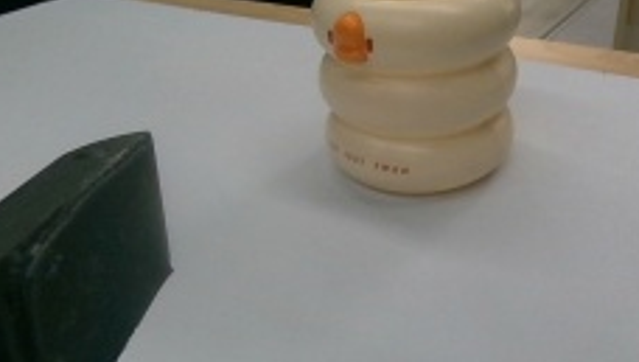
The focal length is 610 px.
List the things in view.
A cream ringed object with a small orange piece on it and a dark gripper-like part are in view over a white surface with a light brown edge.

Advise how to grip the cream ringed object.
Grip it gently around its sides, keeping it upright and avoiding the small orange piece on its front.

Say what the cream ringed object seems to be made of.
It seems to be made of smooth, glossy plastic or ceramic.

Under 10 cm from the camera, the spot at pixel <334, 155>? Write 1 for yes and 0 for no.
0

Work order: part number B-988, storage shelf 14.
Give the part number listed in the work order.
B-988

